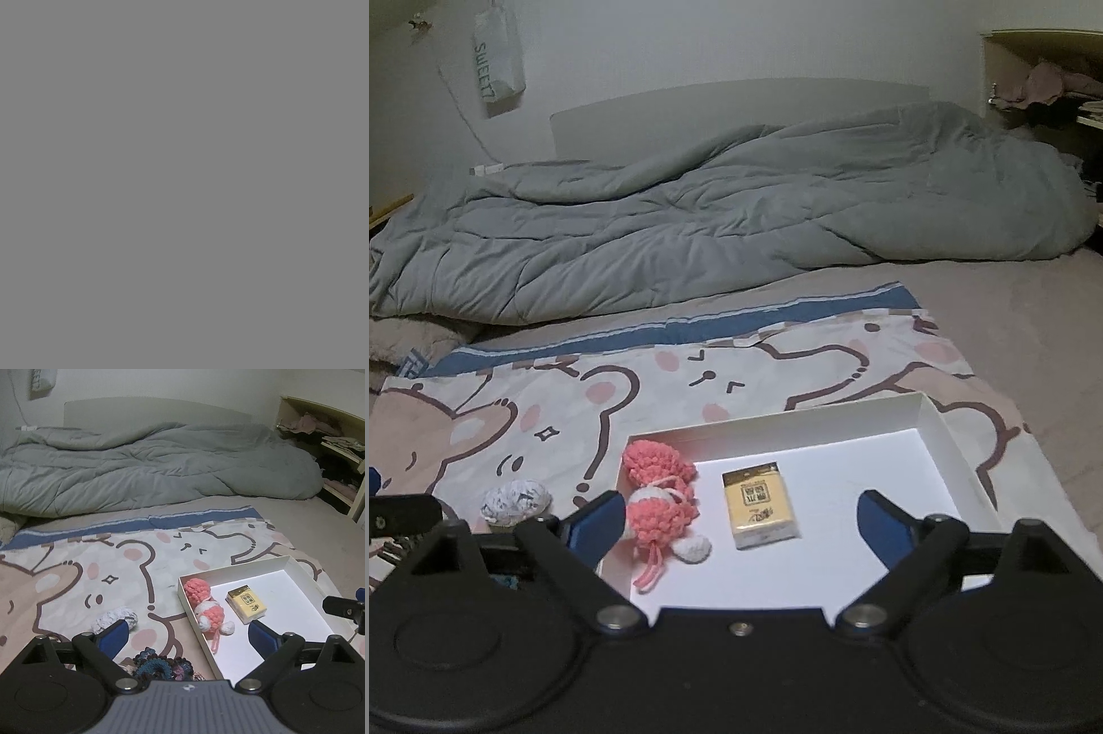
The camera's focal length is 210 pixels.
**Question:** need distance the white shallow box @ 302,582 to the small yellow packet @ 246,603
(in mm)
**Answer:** about 196 millimetres

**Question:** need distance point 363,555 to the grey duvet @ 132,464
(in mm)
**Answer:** about 1056 millimetres

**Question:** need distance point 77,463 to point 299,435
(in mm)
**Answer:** about 1308 millimetres

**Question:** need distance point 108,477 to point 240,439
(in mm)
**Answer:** about 774 millimetres

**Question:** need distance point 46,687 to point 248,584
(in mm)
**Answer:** about 468 millimetres

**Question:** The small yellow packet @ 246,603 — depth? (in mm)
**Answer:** about 391 millimetres

